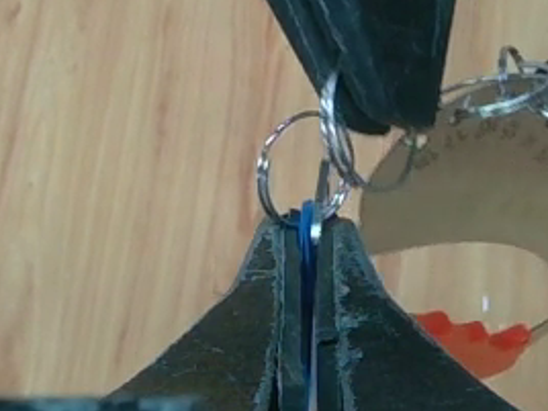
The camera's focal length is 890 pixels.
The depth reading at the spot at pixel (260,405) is 78 millimetres.
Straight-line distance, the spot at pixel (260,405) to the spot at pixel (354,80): 71 millimetres.
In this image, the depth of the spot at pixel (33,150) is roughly 637 millimetres.
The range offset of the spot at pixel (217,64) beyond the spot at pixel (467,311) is 122 millimetres.
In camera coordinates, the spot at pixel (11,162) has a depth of 648 millimetres.
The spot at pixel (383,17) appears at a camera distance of 132 millimetres.
